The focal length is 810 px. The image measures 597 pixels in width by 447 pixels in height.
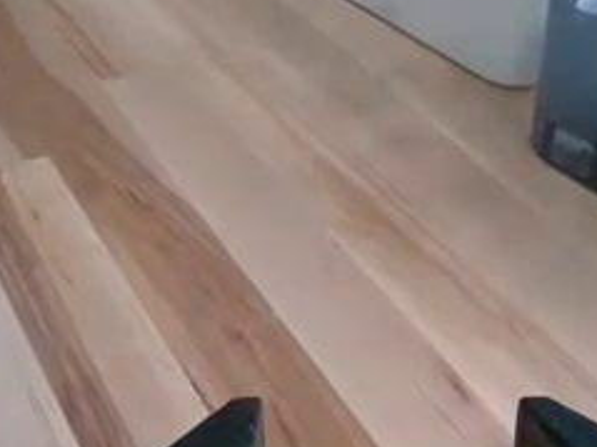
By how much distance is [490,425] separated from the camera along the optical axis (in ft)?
0.925

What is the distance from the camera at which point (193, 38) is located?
1.581 feet

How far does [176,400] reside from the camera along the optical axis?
287mm

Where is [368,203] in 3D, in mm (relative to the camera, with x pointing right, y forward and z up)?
(33, 374, 9)

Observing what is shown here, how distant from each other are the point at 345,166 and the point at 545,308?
0.398 feet

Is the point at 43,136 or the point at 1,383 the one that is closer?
the point at 1,383

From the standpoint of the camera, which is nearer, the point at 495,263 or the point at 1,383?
the point at 1,383

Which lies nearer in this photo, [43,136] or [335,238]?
[335,238]

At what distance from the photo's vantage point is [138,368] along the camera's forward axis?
0.297m

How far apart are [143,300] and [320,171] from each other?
0.372 ft

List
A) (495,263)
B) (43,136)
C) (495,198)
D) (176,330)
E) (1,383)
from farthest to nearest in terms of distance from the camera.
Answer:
(43,136), (495,198), (495,263), (176,330), (1,383)

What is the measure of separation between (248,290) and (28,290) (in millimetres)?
87

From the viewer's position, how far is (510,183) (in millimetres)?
389

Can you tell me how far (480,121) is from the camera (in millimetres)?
427

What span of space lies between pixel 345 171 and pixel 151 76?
130 mm

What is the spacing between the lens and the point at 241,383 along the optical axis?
0.963 ft

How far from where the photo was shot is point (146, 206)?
0.368 meters

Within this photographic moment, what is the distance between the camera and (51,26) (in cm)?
48.8

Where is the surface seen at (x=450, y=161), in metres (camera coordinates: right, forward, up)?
(0.075, 0.400, 0.030)

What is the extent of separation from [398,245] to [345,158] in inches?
2.57

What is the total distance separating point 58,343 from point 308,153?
156mm

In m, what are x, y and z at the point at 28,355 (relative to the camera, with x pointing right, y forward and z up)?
(-0.100, 0.301, -0.050)

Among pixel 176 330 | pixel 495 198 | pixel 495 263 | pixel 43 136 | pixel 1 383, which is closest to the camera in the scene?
pixel 1 383
